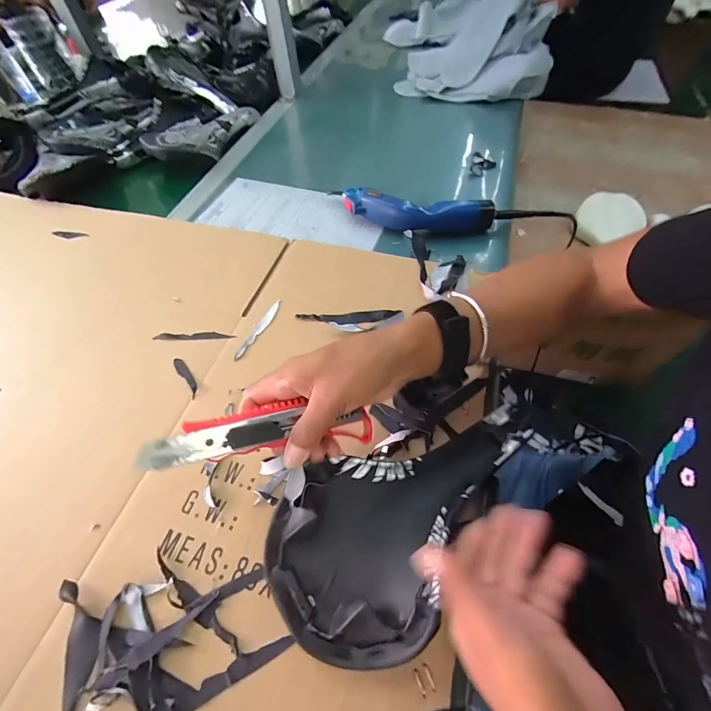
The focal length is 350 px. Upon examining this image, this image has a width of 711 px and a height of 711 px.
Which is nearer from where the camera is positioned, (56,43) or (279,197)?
(279,197)

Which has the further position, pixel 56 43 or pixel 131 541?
pixel 56 43

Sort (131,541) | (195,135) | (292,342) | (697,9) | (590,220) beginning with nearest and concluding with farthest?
1. (131,541)
2. (292,342)
3. (195,135)
4. (590,220)
5. (697,9)

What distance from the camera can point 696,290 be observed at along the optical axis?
0.28 metres

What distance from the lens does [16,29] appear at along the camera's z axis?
81.7cm

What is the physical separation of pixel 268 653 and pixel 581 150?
1.32 meters

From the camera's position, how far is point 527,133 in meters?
1.04

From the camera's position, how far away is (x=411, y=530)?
27.4 cm

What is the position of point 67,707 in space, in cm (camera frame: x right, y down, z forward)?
(-19.5, 23.8, 23.6)

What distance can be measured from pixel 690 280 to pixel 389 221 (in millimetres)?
358

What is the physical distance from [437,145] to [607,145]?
1.606ft

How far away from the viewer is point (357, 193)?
0.54 metres

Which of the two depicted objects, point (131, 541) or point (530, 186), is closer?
point (131, 541)

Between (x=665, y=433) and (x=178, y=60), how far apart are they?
1.09 meters

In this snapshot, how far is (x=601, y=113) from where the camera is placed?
1.13 m

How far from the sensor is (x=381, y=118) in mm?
924

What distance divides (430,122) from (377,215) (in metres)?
0.54

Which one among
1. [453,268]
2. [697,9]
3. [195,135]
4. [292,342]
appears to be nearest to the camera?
[292,342]

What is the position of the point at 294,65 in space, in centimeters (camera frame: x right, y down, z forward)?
(-13.7, -65.2, 78.4)

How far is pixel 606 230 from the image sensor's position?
0.78 m

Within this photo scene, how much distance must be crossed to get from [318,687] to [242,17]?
4.620ft

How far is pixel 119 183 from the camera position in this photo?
2.271 ft

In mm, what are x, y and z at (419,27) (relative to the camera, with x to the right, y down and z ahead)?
(205, -1050, 1114)
